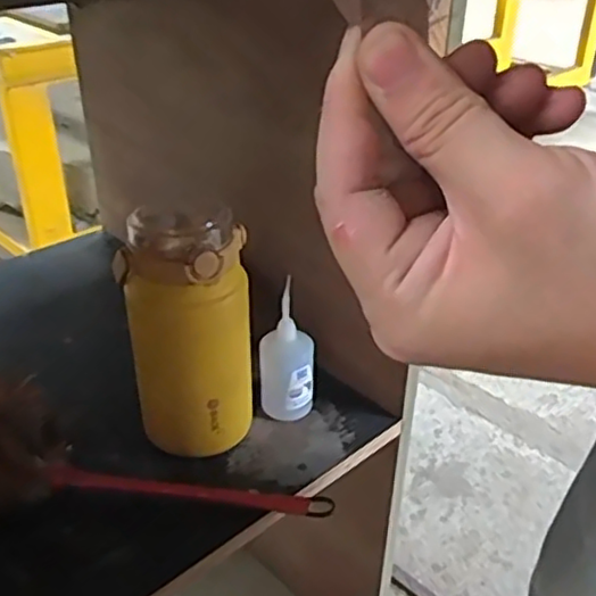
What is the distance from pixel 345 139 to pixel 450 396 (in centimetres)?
127.7

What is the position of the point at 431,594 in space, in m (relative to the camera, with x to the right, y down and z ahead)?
(0.195, 0.432, 1.028)

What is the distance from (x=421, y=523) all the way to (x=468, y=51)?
1.062 meters

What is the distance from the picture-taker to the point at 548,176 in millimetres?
161

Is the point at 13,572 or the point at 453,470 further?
the point at 453,470

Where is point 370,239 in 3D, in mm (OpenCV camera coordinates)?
(19, -15, 185)

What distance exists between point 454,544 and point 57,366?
27.05 inches

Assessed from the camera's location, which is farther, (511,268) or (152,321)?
(152,321)

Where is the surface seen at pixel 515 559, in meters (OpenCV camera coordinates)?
(0.336, 0.403, 1.085)

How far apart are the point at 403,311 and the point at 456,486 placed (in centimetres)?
110.2

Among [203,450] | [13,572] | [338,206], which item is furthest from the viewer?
[203,450]

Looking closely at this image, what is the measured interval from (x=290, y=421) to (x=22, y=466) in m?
0.237

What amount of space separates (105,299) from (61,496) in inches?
12.39

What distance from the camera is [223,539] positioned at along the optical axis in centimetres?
56.6

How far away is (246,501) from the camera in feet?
1.940

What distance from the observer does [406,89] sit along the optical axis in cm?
17.8

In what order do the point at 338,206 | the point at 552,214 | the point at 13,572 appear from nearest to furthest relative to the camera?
the point at 552,214 < the point at 338,206 < the point at 13,572

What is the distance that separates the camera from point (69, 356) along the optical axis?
0.771 meters

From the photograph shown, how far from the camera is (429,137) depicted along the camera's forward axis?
177 mm

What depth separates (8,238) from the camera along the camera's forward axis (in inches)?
68.35

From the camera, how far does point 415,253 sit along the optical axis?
18.5 centimetres

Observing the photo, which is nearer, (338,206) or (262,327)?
(338,206)

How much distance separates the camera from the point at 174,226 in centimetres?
54.7
